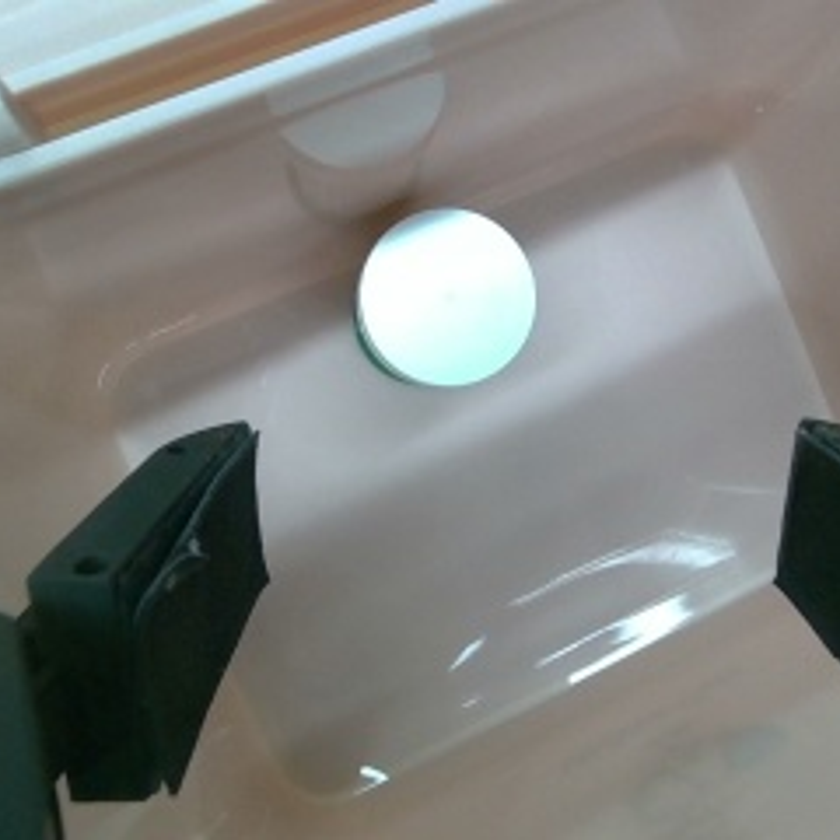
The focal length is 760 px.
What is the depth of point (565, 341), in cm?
23.3
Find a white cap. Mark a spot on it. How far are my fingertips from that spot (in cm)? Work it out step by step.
Where the fingertips would meet: at (513, 470), depth ≈ 11.4 cm
White cap: at (442, 295), depth ≈ 17.1 cm
Ahead = object depth - fingertip depth = 17.1 - 11.4 = 5.7 cm
Right of the fingertips ≈ -1.1 cm
Down from the fingertips ≈ -3.5 cm
Distance = √(ahead² + right² + down²) = √(5.7² + (-1.1)² + (-3.5)²) = 6.8 cm
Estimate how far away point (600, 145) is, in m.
0.23
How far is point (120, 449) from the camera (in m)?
0.21
